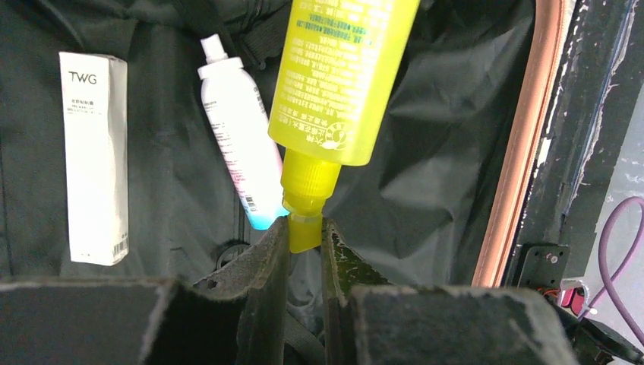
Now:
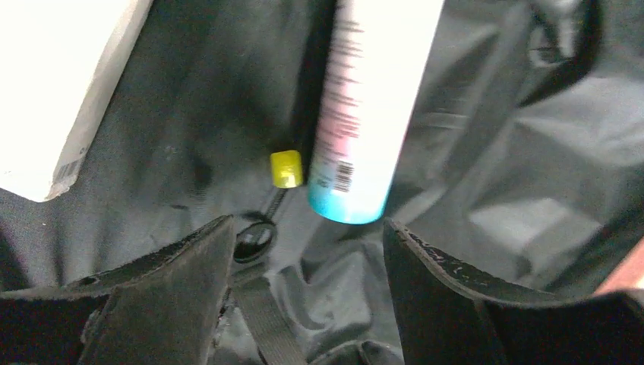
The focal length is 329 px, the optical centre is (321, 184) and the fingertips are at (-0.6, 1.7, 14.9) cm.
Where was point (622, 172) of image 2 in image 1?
[477, 117]
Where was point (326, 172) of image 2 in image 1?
[244, 204]
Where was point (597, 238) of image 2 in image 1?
[481, 174]
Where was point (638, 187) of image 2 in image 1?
[489, 122]
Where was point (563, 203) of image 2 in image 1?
[445, 157]
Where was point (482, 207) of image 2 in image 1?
[387, 183]
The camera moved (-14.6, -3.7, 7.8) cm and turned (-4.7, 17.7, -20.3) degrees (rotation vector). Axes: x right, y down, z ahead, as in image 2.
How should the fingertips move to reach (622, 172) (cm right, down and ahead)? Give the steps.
Match in image 1: (477, 117)
Lens distortion: small
Without the rotation = (477, 117) rotated by (4.7, -17.7, 20.3) degrees = (385, 134)
Disparity in x = 385 − 622 = -237 px
Pixels from centre = 385 − 321 = 64 px
Depth = (focal length × move right − pixels from centre × move ahead) / disparity = (329 × (-14.6) − 64 × 7.8) / (-237) = (-4803.4 − 499.2) / (-237) = -5302.6 / (-237) = 22.4 cm
Right of the camera ≈ 20.8 cm
Down from the camera ≈ -0.8 cm
Offset = (right, down, depth) − fingertips = (20.8, -0.8, 22.4) − (-0.6, 1.7, 14.9) = (21.4, -2.5, 7.5) cm
Between the fingers? no
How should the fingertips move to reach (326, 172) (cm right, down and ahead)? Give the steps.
Match in image 1: (244, 204)
Lens distortion: small
Without the rotation = (244, 204) rotated by (4.7, -17.7, 20.3) degrees = (129, 127)
Disparity in x = 129 − 326 = -197 px
Pixels from centre = 129 − 321 = -192 px
Depth = (focal length × move right − pixels from centre × move ahead) / disparity = (329 × (-14.6) − (-192) × 7.8) / (-197) = (-4803.4 − (-1497.6)) / (-197) = -3305.8 / (-197) = 16.8 cm
Right of the camera = (x − centre x) × depth / focal length = (326 − 321) × 16.8 / 329 = 0.3 cm
Down from the camera = (y − centre y) × depth / focal length = (172 − 184) × 16.8 / 329 = -0.6 cm
Offset = (right, down, depth) − fingertips = (0.3, -0.6, 16.8) − (-0.6, 1.7, 14.9) = (0.9, -2.3, 1.9) cm
Between the fingers? no
